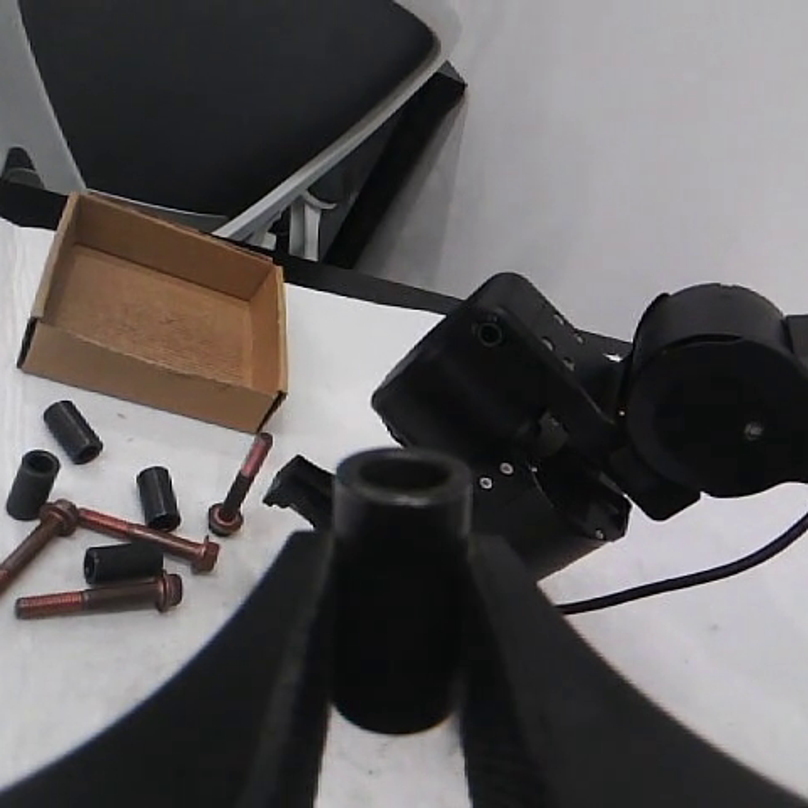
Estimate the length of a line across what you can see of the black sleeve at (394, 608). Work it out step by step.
Real span ≈ 3.7 cm
Endpoints: (387, 734), (405, 450)
Span in the image = √((405 - 387)² + (734 - 450)²) = 285 px
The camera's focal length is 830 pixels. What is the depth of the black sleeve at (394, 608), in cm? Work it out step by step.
Distance from the camera = focal length · real span / span in the image = 830 · 3.7 / 285 = 10.8 cm
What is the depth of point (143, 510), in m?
0.438
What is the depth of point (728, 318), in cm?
29.8
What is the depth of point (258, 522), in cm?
48.0
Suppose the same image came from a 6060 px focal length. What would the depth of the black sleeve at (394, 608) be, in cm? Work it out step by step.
Distance from the camera = focal length · real span / span in the image = 6060 · 3.7 / 285 = 78.7 cm
